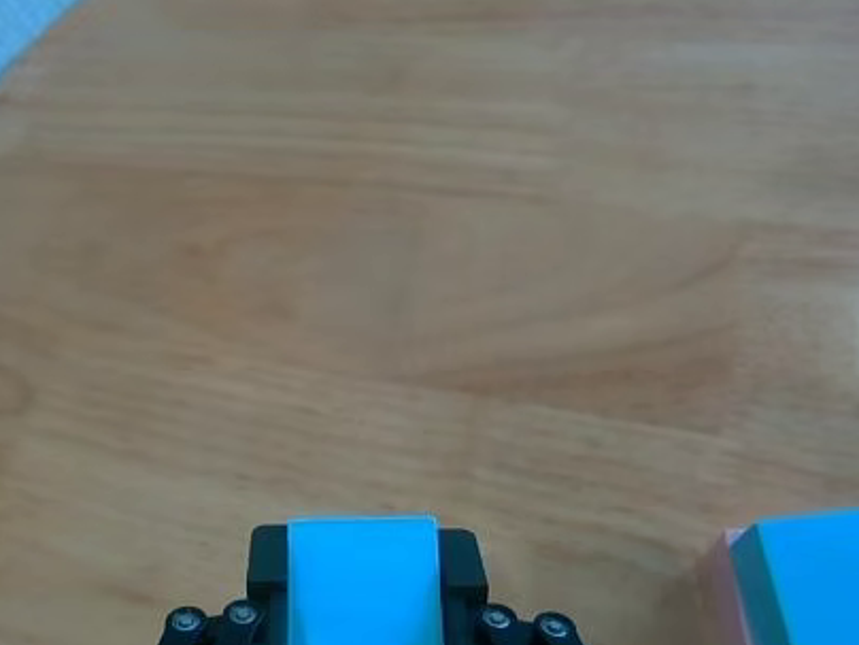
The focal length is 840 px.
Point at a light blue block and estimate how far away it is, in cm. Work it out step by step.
Position in the image: (366, 618)
Endpoints: (291, 598), (439, 595)
Span in pixels = √((439 − 291)² + (598 − 595)²) = 148 px
Physical span ≈ 2.8 cm
Depth = focal length × physical span ÷ span in pixels = 840 × 2.8 ÷ 148 = 15.9 cm
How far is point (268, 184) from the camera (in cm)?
33.5
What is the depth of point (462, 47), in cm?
33.7
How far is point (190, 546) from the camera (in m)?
0.280
